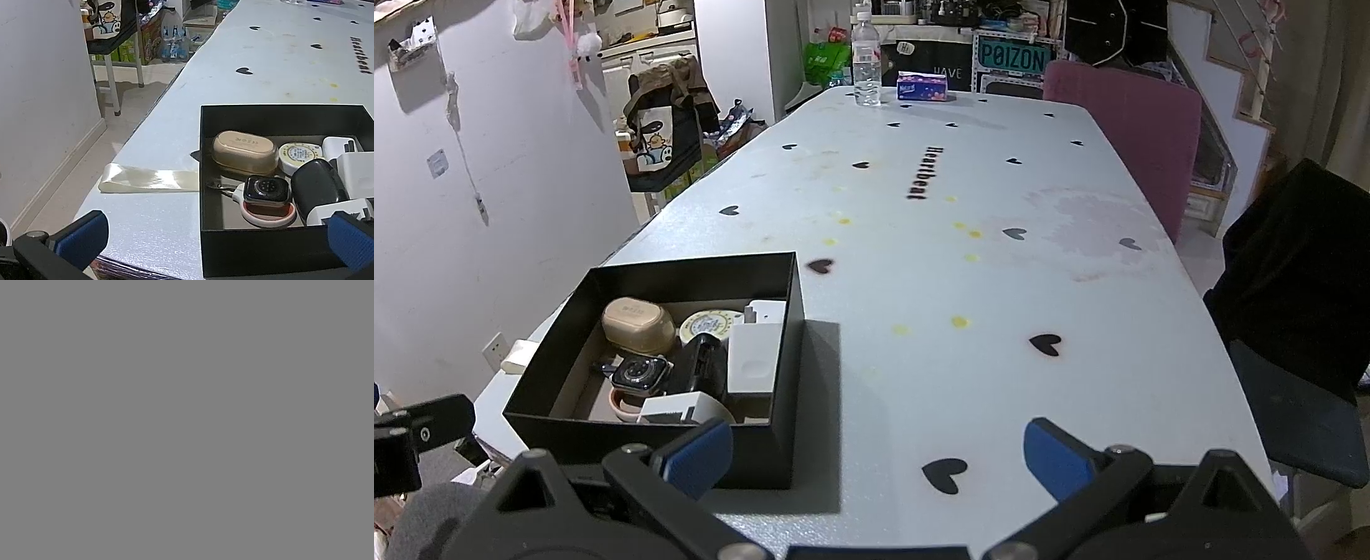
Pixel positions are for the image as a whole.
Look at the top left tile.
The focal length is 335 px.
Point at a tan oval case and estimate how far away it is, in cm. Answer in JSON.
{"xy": [245, 152], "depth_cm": 35.1}
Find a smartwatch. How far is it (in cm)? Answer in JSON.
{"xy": [266, 190], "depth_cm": 32.7}
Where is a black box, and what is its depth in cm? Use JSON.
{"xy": [290, 250], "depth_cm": 25.1}
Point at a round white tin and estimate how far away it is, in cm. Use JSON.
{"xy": [301, 154], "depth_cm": 37.5}
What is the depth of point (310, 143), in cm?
39.5
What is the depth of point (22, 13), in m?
0.981
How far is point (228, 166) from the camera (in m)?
0.364
